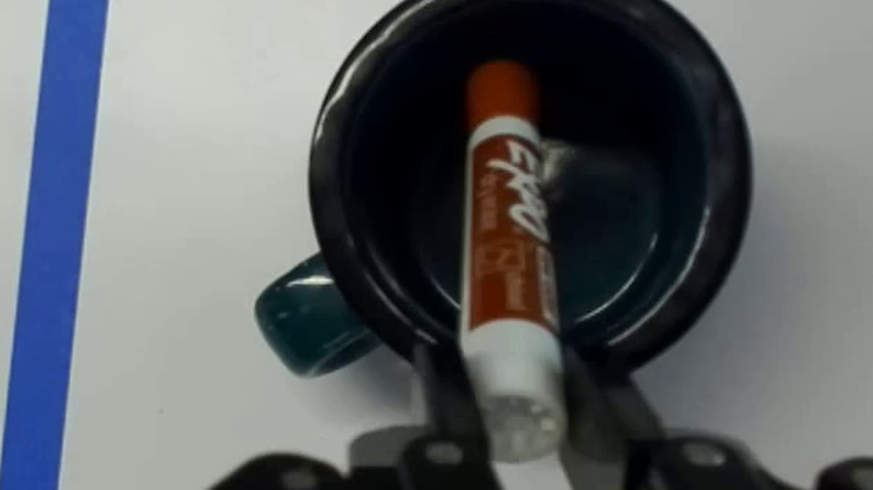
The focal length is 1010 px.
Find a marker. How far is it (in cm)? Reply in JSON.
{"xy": [507, 256], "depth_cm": 19.2}
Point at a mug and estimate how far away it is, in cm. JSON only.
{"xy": [397, 139], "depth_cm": 26.9}
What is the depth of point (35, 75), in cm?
36.5
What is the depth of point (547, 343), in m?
0.17
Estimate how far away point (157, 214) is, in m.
0.35
